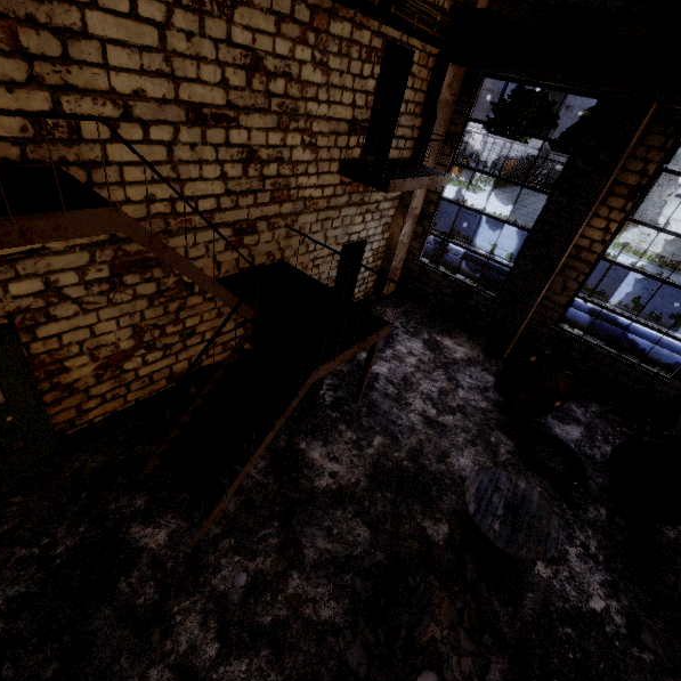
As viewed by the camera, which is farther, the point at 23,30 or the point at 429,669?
the point at 429,669

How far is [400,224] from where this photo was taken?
1119 cm

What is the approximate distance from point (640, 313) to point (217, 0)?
20.5 metres

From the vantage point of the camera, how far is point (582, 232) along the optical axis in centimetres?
912

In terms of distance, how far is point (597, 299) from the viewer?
1787 cm

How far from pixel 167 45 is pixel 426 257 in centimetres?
1221

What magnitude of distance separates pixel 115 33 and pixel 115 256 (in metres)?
2.65

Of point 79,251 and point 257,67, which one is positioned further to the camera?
point 257,67

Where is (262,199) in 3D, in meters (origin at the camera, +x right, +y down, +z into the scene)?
(-1.48, -2.69, 6.96)

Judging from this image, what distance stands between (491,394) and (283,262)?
6216 mm

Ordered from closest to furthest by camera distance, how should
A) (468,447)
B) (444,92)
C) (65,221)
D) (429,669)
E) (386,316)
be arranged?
(65,221) → (429,669) → (468,447) → (444,92) → (386,316)

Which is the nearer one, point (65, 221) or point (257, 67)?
point (65, 221)

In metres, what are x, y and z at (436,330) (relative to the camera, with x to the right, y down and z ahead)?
(3.03, -0.32, 11.62)

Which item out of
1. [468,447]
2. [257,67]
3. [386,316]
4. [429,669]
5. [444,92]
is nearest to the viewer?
[429,669]

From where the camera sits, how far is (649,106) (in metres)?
6.99

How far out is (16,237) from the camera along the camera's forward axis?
3207 millimetres

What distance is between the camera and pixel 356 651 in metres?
4.58

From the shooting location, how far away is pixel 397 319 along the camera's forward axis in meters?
11.6

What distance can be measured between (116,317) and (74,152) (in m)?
2.44

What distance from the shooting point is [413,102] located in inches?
358

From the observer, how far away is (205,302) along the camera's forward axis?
23.5 feet

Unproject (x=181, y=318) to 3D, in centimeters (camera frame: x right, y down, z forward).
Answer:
(-301, -41, 689)

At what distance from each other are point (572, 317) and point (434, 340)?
18.0ft
